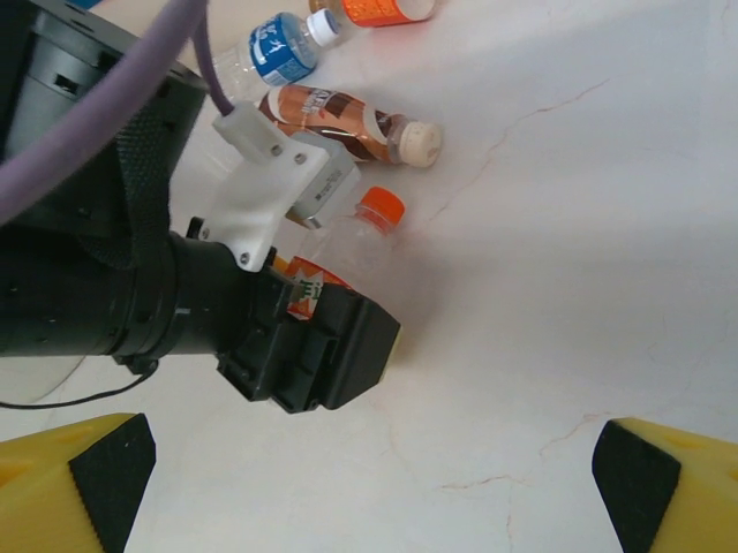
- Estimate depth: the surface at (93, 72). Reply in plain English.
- 12.5 cm.
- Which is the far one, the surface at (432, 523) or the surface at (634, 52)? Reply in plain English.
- The surface at (634, 52) sits farther back.
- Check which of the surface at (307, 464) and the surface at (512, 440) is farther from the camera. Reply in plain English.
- The surface at (307, 464) is further away.
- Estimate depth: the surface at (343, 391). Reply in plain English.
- It's 22.2 cm away.
